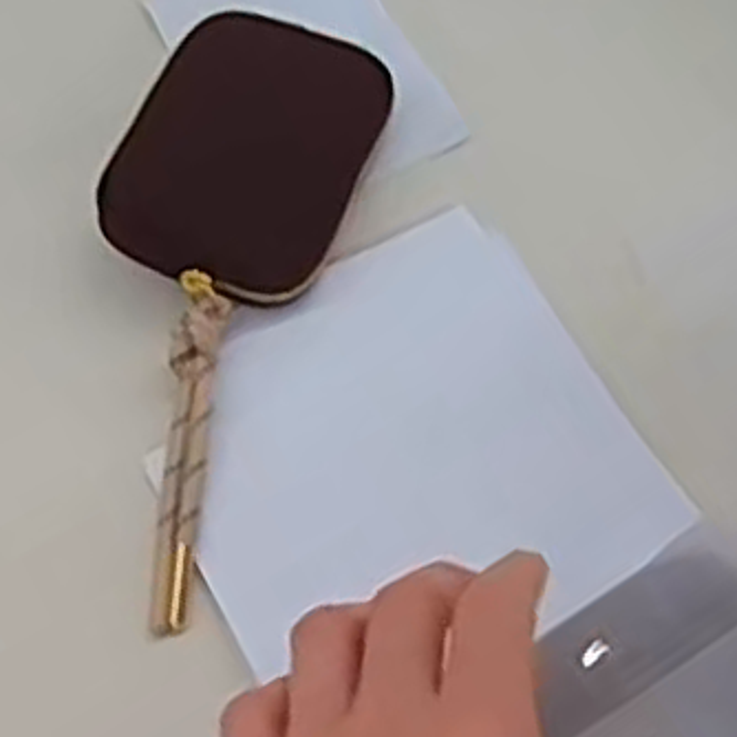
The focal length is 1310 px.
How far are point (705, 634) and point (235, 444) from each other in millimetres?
152

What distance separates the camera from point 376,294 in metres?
0.439

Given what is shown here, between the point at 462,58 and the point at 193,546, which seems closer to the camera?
the point at 193,546

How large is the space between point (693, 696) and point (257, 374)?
0.546ft

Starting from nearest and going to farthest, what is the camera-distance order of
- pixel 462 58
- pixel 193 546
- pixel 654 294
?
pixel 193 546 → pixel 654 294 → pixel 462 58

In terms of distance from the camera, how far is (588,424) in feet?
1.370

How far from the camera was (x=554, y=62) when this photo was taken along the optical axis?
49.2 centimetres

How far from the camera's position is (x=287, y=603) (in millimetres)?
395

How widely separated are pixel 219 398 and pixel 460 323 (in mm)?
82

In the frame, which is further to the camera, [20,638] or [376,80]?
[376,80]

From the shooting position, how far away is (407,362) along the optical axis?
42.7 centimetres

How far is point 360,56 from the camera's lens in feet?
1.571

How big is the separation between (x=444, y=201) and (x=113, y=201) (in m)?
0.117

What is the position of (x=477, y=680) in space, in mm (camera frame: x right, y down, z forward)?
(24, 68, 293)

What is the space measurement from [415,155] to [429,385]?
0.325 ft

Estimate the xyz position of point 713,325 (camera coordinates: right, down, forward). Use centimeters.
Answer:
(11.6, -1.5, 44.0)

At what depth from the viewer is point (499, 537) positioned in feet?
1.327

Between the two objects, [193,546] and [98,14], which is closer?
[193,546]

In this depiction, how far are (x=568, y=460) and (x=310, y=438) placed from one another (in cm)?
8.1

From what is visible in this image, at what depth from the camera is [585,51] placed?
0.492 metres

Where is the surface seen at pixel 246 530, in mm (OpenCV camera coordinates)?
(-37, 49, 405)

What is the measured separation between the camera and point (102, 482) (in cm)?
44.8

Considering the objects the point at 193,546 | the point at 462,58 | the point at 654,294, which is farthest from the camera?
the point at 462,58
